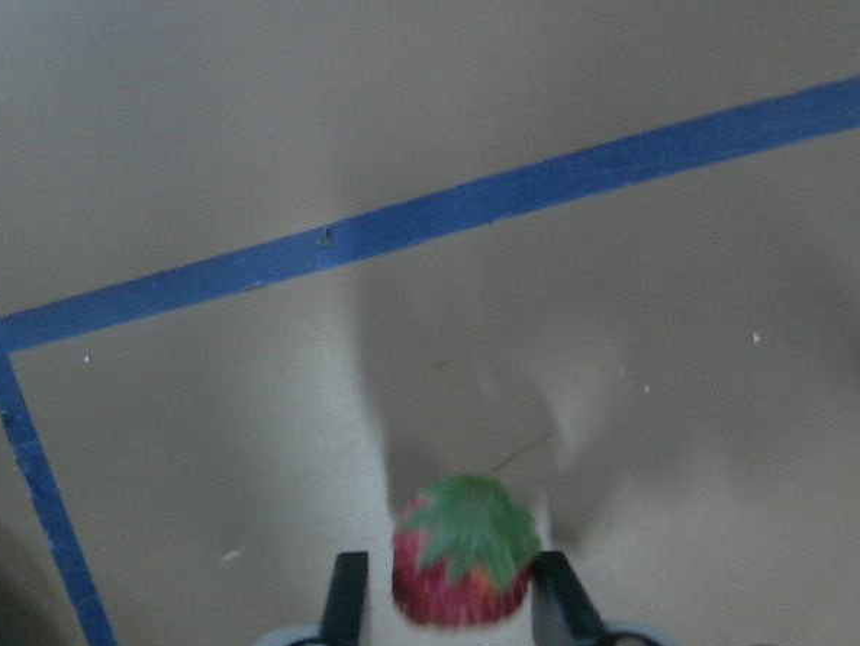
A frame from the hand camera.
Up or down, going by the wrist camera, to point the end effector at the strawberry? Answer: up
